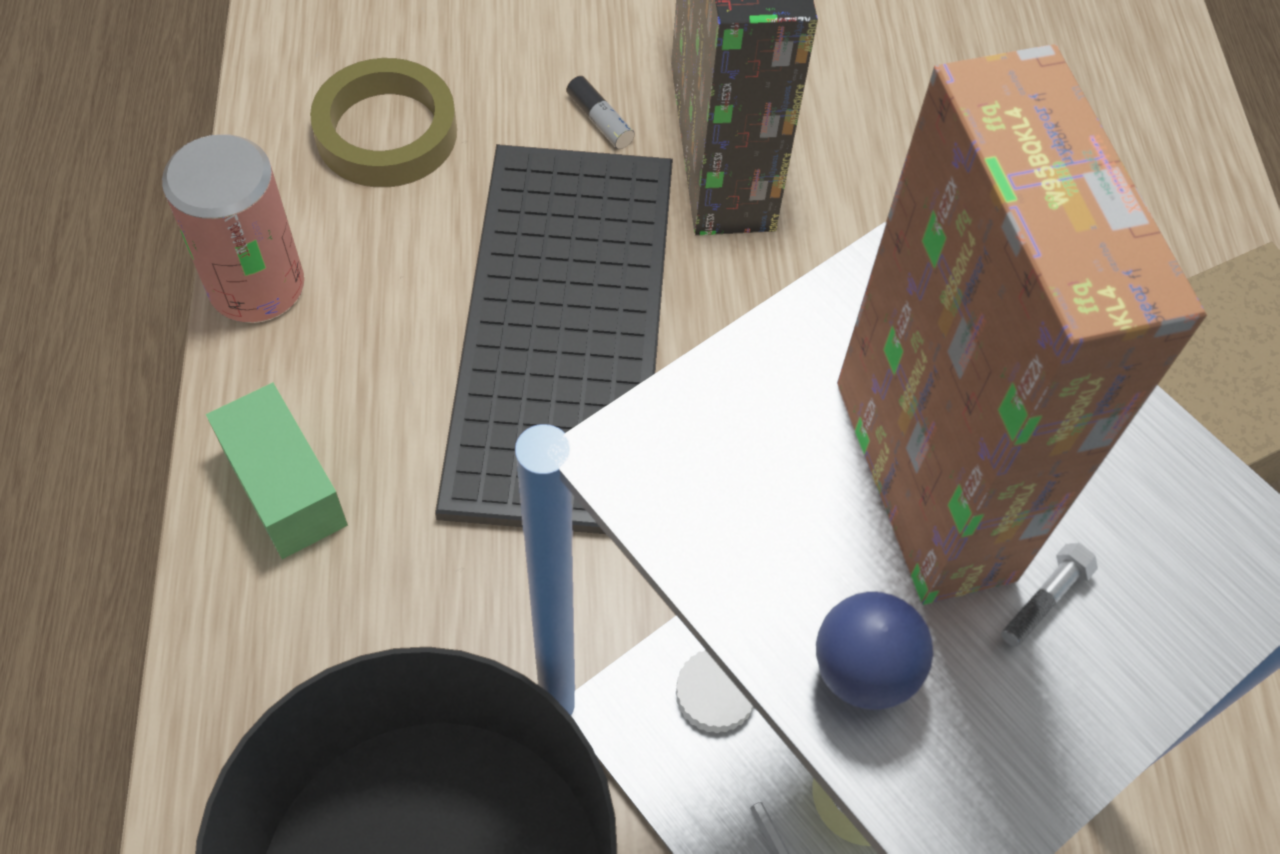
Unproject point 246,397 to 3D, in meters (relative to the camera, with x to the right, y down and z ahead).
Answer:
(-0.244, -0.018, 0.840)

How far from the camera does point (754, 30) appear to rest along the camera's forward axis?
2.636ft

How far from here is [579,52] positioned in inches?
41.63

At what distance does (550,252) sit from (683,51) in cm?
17.8

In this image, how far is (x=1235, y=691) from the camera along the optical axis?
1.964ft

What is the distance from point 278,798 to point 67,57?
191.6cm

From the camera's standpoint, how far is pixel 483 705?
75.1cm

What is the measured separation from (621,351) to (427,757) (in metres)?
0.292

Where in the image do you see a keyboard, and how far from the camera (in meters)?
[553,314], 0.916 meters

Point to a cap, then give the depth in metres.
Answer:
(709, 696), 0.783 metres

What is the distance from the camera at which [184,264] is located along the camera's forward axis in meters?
2.088

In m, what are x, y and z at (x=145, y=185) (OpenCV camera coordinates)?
(-0.788, -0.385, 2.161)

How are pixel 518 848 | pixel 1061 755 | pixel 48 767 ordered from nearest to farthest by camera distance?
1. pixel 1061 755
2. pixel 518 848
3. pixel 48 767

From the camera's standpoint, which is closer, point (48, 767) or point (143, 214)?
point (48, 767)

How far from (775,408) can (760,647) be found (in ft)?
0.325

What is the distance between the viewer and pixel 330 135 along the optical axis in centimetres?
97.6

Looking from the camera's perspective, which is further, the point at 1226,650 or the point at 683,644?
the point at 683,644

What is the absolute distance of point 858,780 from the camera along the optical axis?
0.460 metres

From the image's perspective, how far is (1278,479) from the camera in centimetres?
89.0
